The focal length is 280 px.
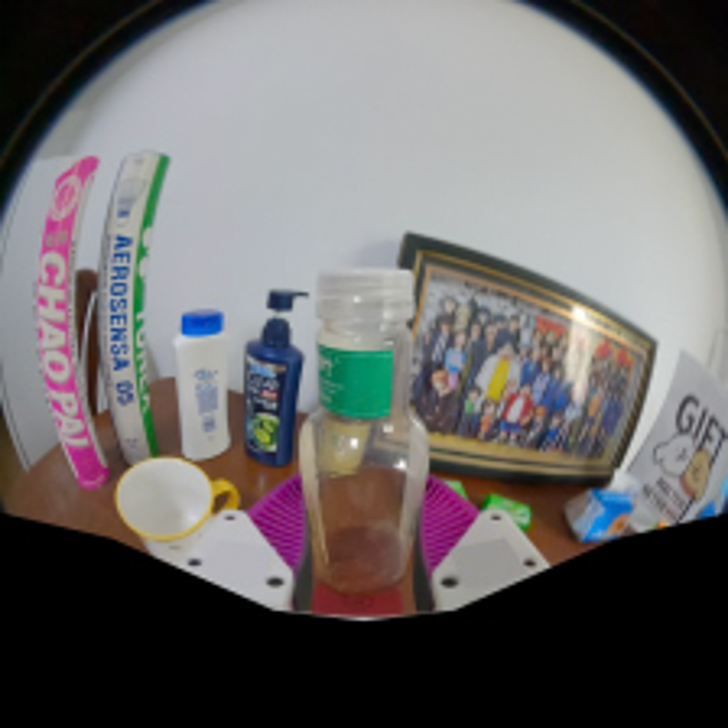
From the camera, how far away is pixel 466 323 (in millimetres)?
399

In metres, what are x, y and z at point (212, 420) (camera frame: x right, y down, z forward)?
(-0.201, 0.077, 0.330)

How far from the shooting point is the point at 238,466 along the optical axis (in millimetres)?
351

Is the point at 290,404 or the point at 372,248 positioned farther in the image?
the point at 372,248

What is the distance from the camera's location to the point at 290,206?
42.3 centimetres

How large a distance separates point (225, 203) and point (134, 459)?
46.2 cm

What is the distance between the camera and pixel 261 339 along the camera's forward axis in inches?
12.83

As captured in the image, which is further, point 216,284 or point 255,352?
point 216,284

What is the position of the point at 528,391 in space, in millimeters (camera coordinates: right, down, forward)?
(263, 47, 406)

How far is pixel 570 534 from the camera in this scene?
295mm

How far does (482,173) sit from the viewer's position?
1.245 feet

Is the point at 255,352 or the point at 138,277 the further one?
the point at 255,352

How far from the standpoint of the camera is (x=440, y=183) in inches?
15.51

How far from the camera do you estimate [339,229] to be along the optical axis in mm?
431

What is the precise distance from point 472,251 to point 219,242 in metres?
0.441

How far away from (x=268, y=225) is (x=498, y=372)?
0.455 metres

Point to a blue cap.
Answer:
[203,323]

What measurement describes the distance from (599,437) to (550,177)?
52.4 centimetres

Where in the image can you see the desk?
(82, 495)
